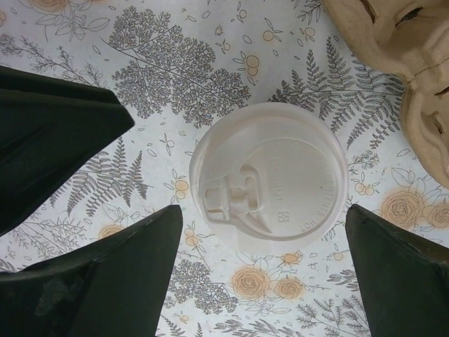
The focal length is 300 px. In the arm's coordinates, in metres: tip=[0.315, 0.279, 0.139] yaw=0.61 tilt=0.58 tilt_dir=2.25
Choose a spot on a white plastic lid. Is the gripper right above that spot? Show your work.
White plastic lid: at (268, 172)
Spot straight below the gripper: (263, 197)
Error right in the picture ≈ 0.003 m
Error up in the picture ≈ 0.014 m
Picture right, in the arm's axes = (cos(yaw), sin(yaw)) = (cos(0.61), sin(0.61)) = (0.820, 0.573)
Picture up, in the arm's axes = (-sin(yaw), cos(yaw)) = (-0.573, 0.820)
Move = error right × picture right + error up × picture up = 0.003 × (0.820, 0.573) + 0.014 × (-0.573, 0.820) = (-0.006, 0.013) m
Goal = tip + move = (0.315, 0.279) + (-0.006, 0.013) = (0.309, 0.292) m
Distance to move = √((-0.006)² + 0.013²) = 0.014 m
Lined up (within 0.02 m)? 0.014 < 0.02, so yes
